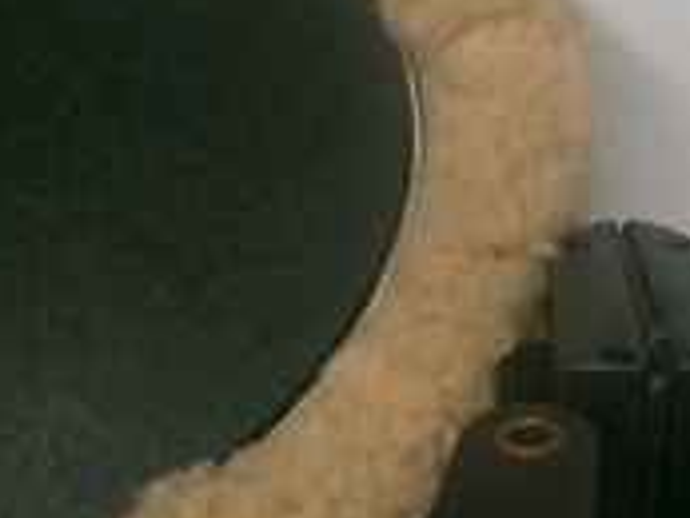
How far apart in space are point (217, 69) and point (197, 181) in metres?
0.02

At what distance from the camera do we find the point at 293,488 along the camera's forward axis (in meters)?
0.09

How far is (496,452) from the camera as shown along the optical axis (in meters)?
0.07

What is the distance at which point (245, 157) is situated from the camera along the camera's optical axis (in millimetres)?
119

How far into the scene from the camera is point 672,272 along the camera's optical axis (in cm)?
8.5

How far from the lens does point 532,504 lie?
0.06 metres

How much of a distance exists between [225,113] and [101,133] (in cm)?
1.8

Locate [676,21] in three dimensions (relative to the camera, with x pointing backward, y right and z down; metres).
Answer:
(-0.129, 0.052, -0.038)

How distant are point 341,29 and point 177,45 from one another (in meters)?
0.03

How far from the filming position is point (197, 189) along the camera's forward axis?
0.12 m

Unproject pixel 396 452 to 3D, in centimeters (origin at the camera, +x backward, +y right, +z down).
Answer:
(-9.2, 0.6, 2.0)

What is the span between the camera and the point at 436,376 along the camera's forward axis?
0.09 meters

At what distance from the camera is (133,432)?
10.5 cm

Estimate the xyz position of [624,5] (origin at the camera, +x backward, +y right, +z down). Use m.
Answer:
(-0.133, 0.045, -0.041)

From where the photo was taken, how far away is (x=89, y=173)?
12.6cm
